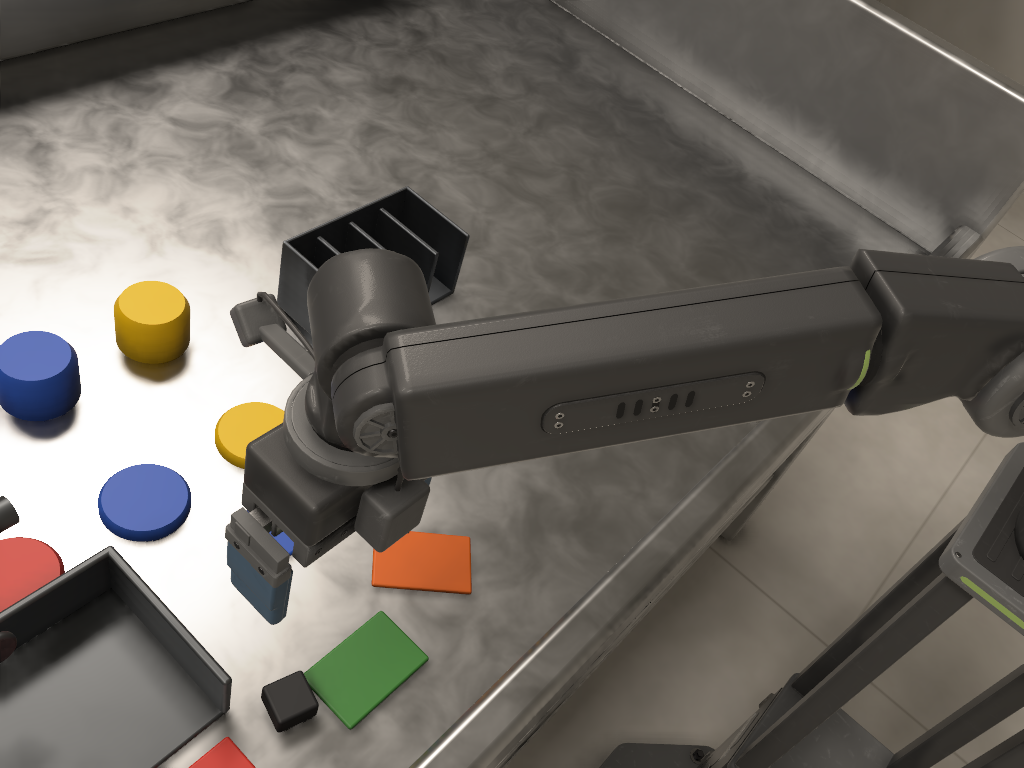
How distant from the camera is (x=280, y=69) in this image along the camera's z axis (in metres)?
1.330

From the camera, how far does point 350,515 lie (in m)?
0.497

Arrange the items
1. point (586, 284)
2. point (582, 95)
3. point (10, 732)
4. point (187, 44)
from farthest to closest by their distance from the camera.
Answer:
point (582, 95) > point (187, 44) > point (586, 284) > point (10, 732)

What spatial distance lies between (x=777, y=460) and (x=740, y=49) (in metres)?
0.775

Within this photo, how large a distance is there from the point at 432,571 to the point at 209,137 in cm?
65.6

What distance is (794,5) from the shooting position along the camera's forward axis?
139.5 cm

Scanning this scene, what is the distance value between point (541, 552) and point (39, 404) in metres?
0.473

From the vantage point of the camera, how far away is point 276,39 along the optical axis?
1.377m

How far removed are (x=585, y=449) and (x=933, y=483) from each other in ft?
6.375

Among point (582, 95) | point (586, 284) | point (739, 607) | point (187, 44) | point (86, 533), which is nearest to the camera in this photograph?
point (86, 533)

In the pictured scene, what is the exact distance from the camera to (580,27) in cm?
163.8

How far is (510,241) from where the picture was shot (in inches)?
47.49

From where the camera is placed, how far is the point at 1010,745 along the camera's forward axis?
822 millimetres

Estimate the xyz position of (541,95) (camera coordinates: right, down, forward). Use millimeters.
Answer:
(45, -439, 1458)

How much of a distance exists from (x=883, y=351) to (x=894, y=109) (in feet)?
3.552

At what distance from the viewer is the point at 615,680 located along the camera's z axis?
1624mm

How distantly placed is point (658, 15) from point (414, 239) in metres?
0.748

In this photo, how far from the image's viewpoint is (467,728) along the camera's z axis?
0.705 metres

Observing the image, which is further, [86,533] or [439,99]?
[439,99]

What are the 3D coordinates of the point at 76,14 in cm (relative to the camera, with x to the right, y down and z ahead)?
(-55.4, -47.0, 121.9)

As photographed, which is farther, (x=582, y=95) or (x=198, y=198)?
(x=582, y=95)

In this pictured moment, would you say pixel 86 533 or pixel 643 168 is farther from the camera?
pixel 643 168

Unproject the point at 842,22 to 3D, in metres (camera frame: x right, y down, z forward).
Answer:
(0.470, -0.514, 1.362)
